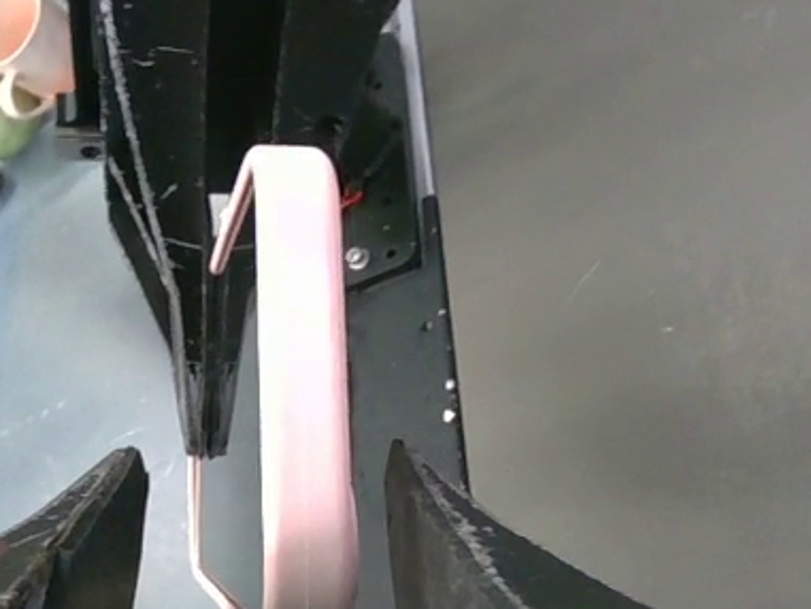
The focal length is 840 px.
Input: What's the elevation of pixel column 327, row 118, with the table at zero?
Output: 9.3in
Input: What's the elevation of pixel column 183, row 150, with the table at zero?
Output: 10.0in
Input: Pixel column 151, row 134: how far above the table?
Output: 10.3in
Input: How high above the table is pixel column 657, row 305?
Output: 0.0in
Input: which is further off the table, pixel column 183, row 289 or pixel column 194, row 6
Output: Pixel column 194, row 6
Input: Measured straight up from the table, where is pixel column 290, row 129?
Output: 9.5in
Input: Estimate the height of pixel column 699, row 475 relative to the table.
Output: 0.0in
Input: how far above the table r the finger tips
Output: 9.4in
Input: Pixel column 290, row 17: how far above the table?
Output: 10.3in
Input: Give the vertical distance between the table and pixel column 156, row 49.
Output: 10.8in
